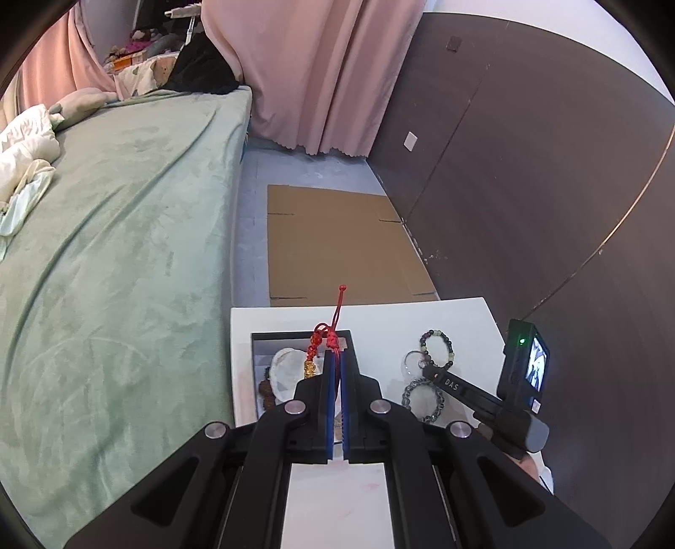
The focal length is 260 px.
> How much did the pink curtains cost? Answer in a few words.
Can't tell from the photo.
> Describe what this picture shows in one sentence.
A black gripper holds a red cord with a gold-coloured bead over an open box on a white table, with bracelets to the right, a green-covered bed to the left and pink curtains behind.
> How far is point column 199, row 182 from me, looking through this camera? Round it.
Somewhere near 46 centimeters.
> Determine whether the box at pixel column 295, row 336 or point column 311, row 113 is closer to the camera.
It's the box at pixel column 295, row 336.
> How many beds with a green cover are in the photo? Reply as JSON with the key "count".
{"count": 1}
> Say which is more distant from the camera: point column 370, row 123 or point column 151, row 376.
I'd go with point column 370, row 123.
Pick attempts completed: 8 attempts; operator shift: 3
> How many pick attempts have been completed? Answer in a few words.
8 attempts
